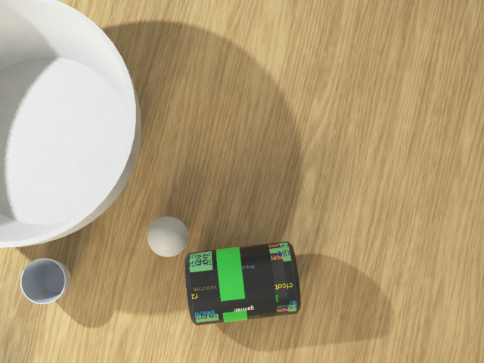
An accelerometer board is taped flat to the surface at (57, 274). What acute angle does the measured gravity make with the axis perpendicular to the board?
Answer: 0°
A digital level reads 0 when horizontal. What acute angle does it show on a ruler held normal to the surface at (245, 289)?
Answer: 83°
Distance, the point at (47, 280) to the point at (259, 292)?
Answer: 23.7 centimeters
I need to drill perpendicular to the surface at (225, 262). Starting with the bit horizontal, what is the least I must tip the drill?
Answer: 51°
